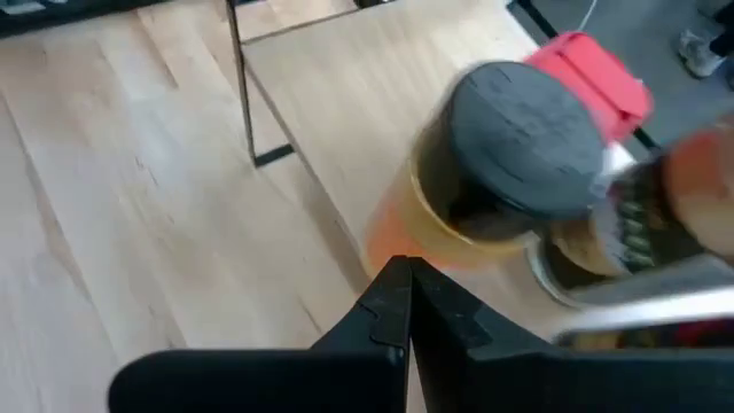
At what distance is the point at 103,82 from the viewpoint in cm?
34.4

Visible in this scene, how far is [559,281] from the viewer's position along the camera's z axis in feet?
0.614

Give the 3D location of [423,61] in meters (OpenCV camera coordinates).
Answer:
(0.032, -0.096, 0.240)

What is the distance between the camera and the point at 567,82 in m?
0.143

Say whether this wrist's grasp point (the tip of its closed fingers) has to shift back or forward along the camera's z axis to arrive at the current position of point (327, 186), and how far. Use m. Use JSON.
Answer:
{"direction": "forward", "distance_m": 0.085}

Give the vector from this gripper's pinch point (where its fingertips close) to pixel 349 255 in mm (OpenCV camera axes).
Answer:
(-34, 23, 225)

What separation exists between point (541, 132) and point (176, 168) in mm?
324

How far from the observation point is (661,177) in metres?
0.131

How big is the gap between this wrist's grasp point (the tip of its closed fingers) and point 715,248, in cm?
9.9

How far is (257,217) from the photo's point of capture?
328 mm

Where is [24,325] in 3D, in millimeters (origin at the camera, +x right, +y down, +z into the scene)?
(-251, 83, 263)

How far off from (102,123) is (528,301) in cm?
37.3

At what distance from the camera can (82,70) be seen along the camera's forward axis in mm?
343

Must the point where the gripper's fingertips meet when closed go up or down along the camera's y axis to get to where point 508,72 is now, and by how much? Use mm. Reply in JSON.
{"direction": "up", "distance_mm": 53}

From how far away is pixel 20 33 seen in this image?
34.3cm

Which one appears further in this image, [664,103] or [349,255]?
[664,103]

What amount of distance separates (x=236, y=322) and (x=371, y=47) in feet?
0.749

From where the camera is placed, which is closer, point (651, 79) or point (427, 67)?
point (427, 67)

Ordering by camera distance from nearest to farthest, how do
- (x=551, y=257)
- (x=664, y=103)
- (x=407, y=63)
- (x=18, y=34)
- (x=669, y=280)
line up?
(x=669, y=280), (x=551, y=257), (x=407, y=63), (x=18, y=34), (x=664, y=103)

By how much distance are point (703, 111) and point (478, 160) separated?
2.333m

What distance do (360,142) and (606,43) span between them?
2.103m

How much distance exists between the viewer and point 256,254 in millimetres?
316

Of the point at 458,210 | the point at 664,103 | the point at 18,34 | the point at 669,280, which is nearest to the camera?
the point at 458,210

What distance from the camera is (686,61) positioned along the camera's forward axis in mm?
1853

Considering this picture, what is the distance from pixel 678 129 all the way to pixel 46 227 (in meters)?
2.187

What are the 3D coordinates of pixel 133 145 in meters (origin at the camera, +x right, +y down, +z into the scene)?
(-0.215, -0.057, 0.328)

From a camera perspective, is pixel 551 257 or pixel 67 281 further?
pixel 67 281
